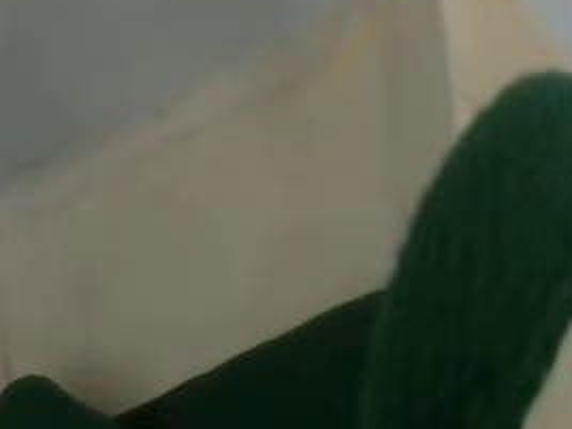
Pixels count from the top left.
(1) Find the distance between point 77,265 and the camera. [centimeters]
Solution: roughly 46.3cm
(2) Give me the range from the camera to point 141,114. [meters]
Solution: roughly 0.486m
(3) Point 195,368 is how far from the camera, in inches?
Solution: roughly 17.2in
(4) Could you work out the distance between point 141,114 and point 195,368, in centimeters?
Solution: roughly 10.3cm
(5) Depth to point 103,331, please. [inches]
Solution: roughly 17.8in
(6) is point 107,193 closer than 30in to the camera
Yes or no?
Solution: yes
